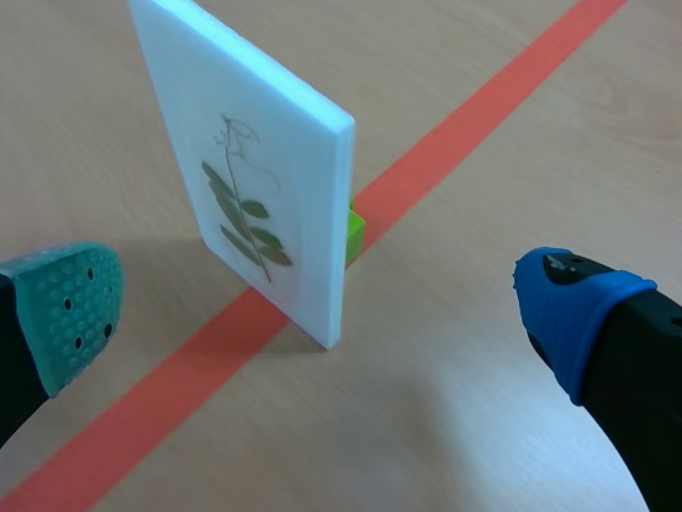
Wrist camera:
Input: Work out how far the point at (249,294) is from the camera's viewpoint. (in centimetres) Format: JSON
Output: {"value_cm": 17.9}
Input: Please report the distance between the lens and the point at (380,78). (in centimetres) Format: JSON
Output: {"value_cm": 24.2}
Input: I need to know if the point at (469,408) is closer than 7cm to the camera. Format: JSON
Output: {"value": false}
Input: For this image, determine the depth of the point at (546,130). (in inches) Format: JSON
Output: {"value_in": 8.9}
